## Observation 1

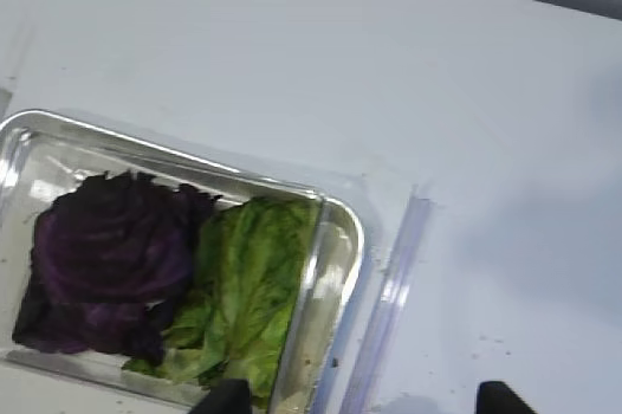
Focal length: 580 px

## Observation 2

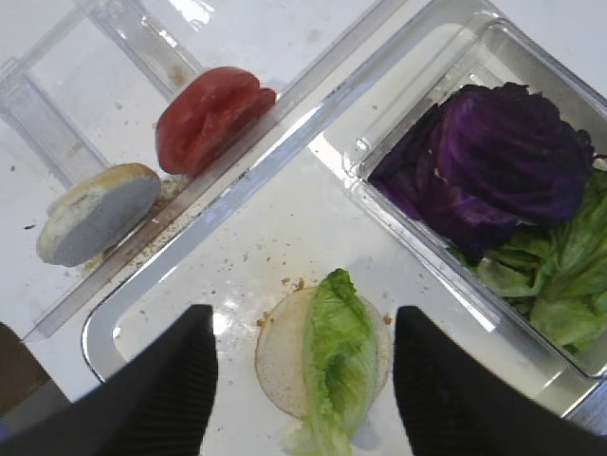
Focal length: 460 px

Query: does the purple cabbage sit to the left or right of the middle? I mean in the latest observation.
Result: Right
